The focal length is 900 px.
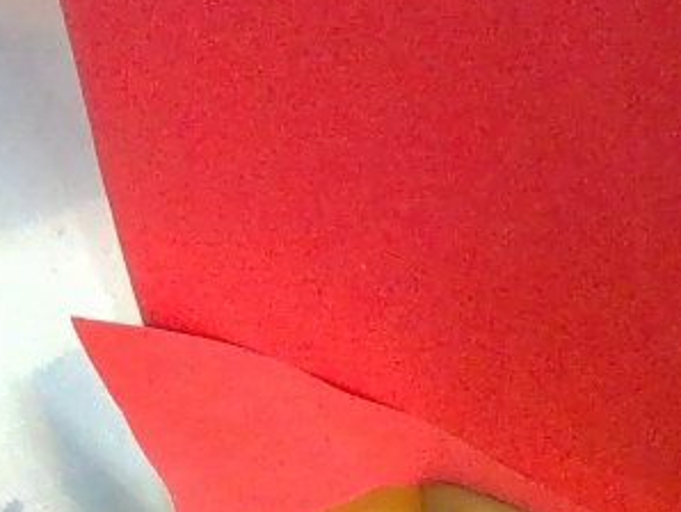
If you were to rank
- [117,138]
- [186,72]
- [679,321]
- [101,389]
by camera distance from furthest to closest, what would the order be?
1. [101,389]
2. [117,138]
3. [186,72]
4. [679,321]

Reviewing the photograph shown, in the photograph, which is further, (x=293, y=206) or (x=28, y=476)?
(x=28, y=476)

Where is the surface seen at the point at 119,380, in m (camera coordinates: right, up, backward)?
(-0.036, -0.020, -0.154)

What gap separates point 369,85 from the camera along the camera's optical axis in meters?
0.080

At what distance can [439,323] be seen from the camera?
0.084 m

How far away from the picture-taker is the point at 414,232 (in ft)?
0.270

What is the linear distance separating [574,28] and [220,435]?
9.0 centimetres

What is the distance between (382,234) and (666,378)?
3.1 cm

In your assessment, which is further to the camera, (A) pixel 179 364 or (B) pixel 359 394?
(A) pixel 179 364

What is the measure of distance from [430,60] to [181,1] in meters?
0.040

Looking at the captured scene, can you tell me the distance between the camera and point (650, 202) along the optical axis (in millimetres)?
60

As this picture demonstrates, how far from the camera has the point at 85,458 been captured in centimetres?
20.8

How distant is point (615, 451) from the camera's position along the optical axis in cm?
7.1

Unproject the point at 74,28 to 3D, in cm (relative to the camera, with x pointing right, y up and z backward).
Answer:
(-3.7, 3.2, -12.7)

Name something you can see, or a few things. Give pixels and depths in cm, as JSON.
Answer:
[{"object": "sheet", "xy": [469, 30], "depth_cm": 6.8}]

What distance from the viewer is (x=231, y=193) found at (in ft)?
0.353

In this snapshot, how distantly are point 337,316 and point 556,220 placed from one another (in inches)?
1.42

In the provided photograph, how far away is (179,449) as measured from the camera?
0.147 m
